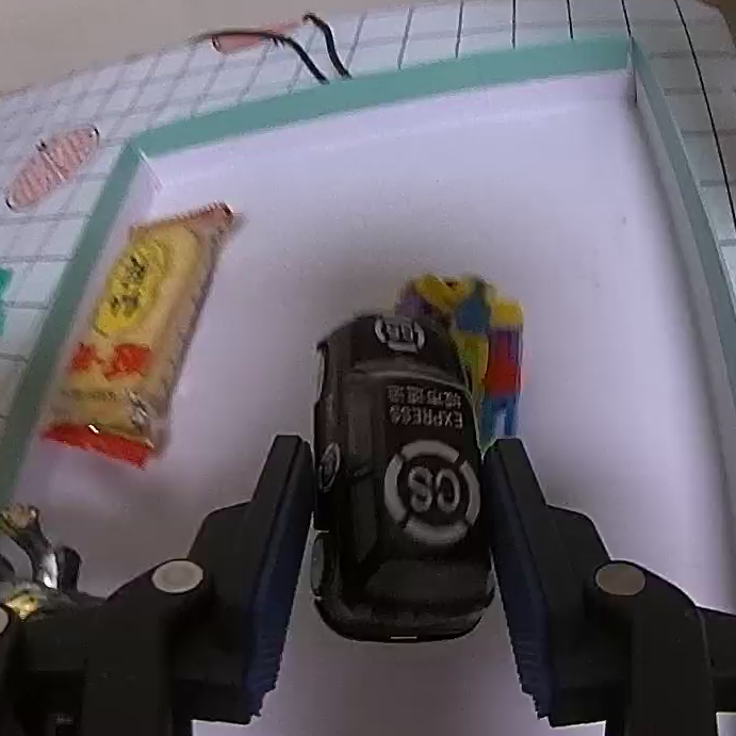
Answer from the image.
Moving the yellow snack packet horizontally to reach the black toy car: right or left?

Right.

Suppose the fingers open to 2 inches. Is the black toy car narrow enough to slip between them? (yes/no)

Yes.

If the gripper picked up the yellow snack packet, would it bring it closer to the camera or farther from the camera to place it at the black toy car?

Closer.

